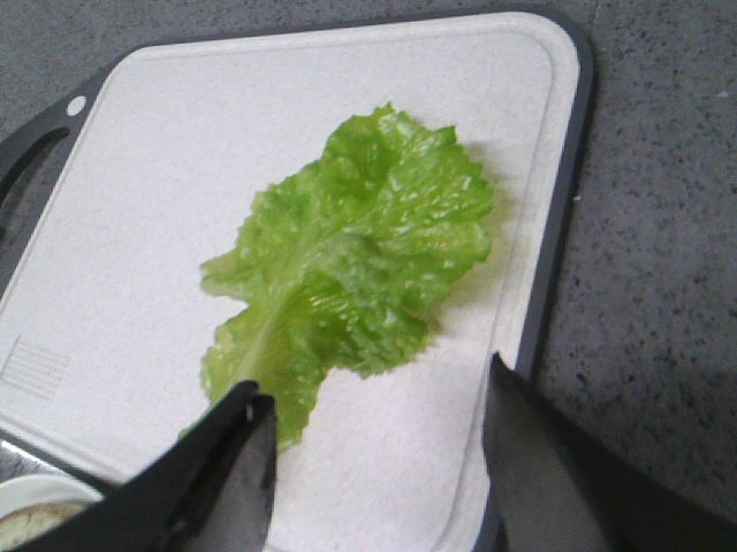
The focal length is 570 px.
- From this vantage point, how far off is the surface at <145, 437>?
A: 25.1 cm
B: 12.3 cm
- A
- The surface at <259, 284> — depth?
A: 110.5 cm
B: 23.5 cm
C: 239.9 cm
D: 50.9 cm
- B
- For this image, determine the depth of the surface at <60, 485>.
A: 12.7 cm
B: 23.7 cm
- B
